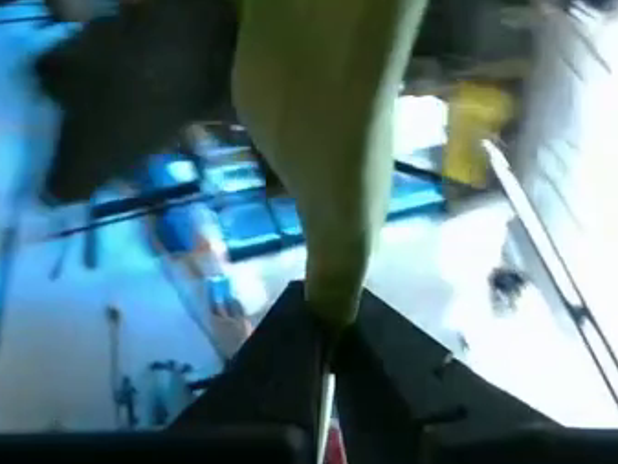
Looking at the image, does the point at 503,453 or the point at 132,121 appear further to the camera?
the point at 132,121

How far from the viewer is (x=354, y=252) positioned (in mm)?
94

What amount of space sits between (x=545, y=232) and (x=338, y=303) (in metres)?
3.858

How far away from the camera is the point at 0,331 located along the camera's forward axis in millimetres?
2205

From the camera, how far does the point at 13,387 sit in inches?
86.82

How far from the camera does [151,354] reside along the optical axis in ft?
12.456

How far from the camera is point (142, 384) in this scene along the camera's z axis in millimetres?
3535

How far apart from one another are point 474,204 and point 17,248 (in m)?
2.701

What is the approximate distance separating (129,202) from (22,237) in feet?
2.683

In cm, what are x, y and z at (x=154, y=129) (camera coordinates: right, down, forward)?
(-4.4, -2.9, 16.7)

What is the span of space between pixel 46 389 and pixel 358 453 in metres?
2.674

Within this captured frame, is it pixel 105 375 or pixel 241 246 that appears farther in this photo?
pixel 241 246

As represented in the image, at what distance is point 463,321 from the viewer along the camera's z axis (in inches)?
153.50

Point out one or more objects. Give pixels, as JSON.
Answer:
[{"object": "green stem", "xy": [325, 96]}]

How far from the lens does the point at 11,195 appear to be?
8.282 ft

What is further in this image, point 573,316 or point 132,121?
point 573,316

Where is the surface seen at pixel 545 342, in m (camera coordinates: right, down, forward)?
(1.472, 0.684, 3.830)

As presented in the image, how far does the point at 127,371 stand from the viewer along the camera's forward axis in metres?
3.355
